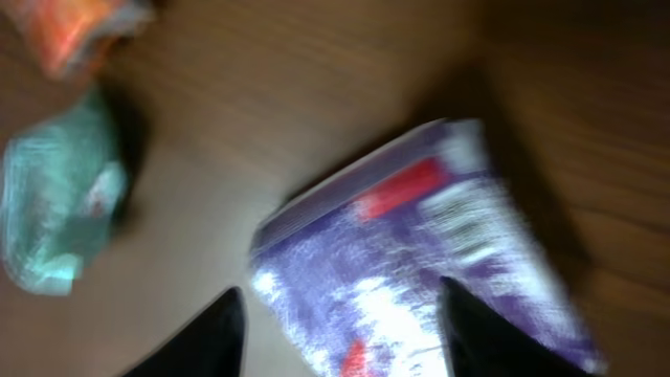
* **approach-axis distance from the fingertips to the package seen at (x=410, y=220):** 2 inches
* **the package seen at (x=410, y=220) left-right relation to gripper:** right
